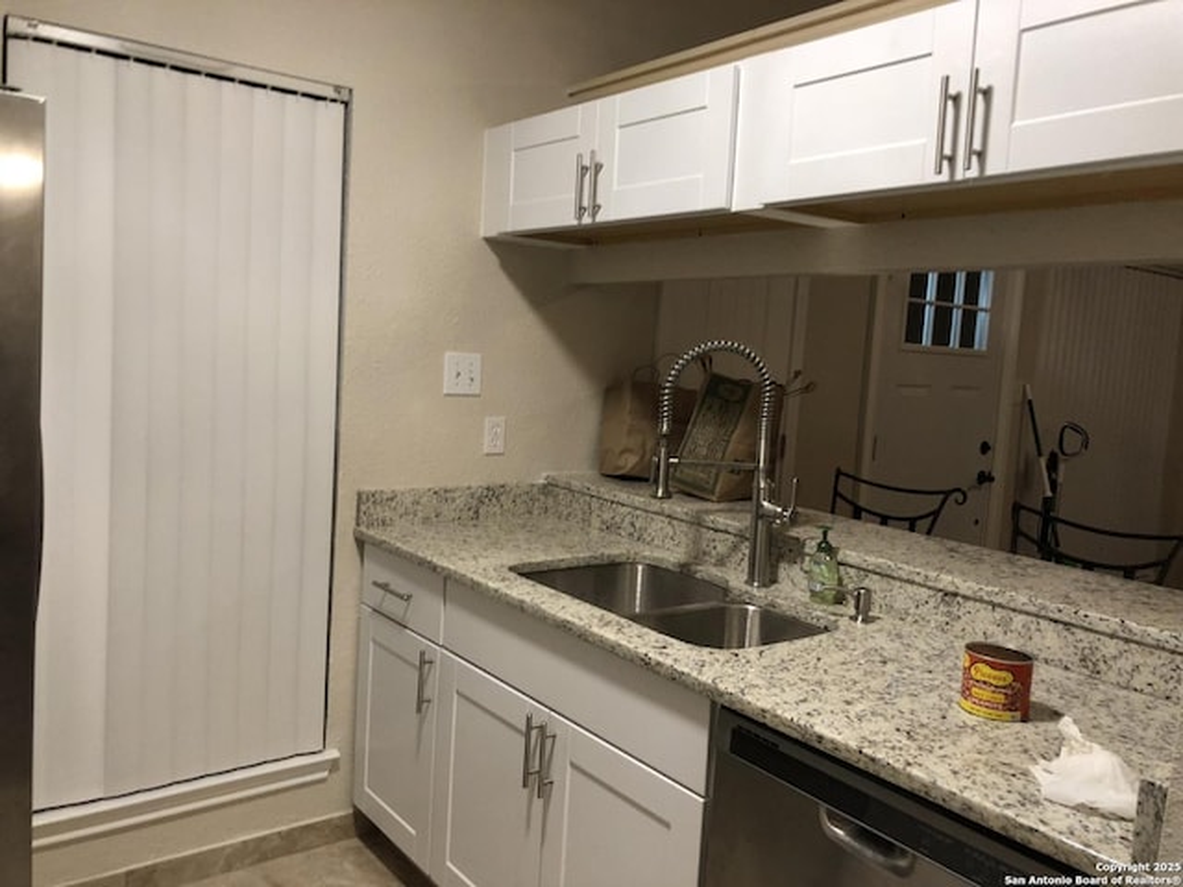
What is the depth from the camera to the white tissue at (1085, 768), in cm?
107.2
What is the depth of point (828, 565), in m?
1.919
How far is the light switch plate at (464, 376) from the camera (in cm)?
261.3
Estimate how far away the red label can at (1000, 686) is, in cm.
133.1
